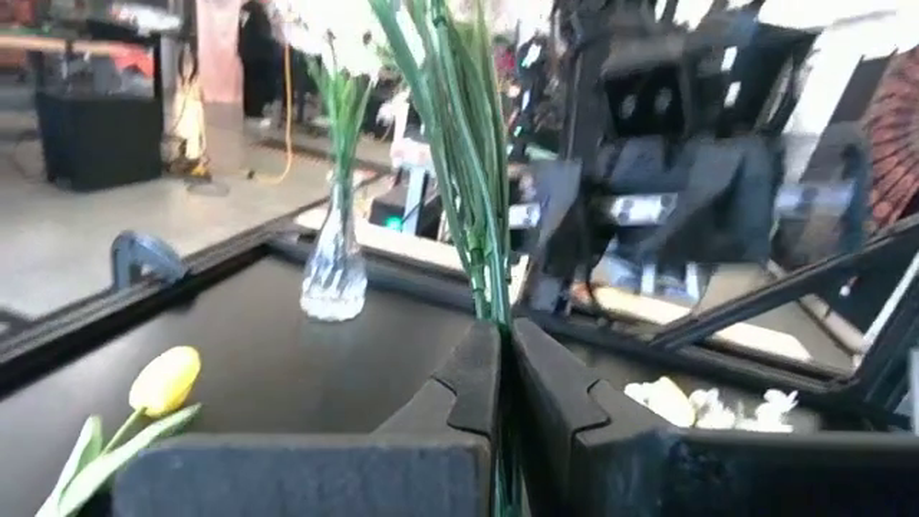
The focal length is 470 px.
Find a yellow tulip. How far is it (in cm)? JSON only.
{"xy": [161, 388], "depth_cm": 31.6}
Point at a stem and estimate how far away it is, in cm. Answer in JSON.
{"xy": [138, 411], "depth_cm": 30.9}
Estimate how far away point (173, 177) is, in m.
3.477
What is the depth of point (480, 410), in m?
0.064
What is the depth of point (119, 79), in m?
3.231
